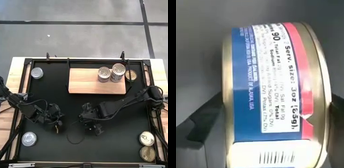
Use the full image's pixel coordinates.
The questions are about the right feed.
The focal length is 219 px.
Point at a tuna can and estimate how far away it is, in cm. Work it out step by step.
Location: (274, 89)
Edge pixels: (222, 97), (331, 97)
Size in the image = 331 − 222 = 109 px
Physical size ≈ 4.3 cm
Distance from the camera = focal length × physical size / size in the image = 219 × 4.3 / 109 = 8.6 cm
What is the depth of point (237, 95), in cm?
8.3
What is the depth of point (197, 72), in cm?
19.9
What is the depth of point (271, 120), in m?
0.08
